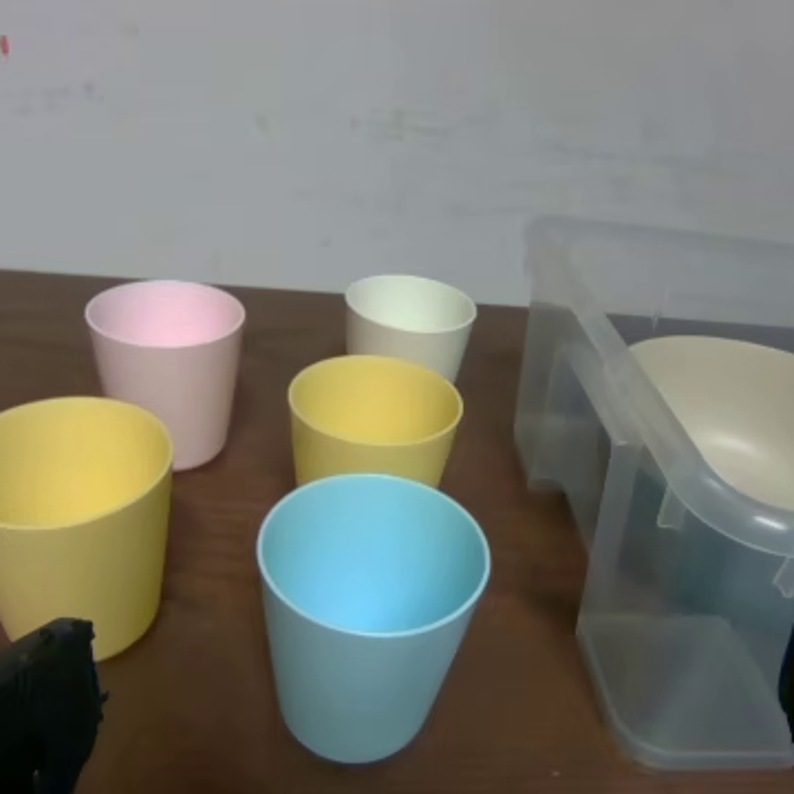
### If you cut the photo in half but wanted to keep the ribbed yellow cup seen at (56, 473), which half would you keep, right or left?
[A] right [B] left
B

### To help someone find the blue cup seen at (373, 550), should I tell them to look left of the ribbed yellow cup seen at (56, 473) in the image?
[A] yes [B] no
B

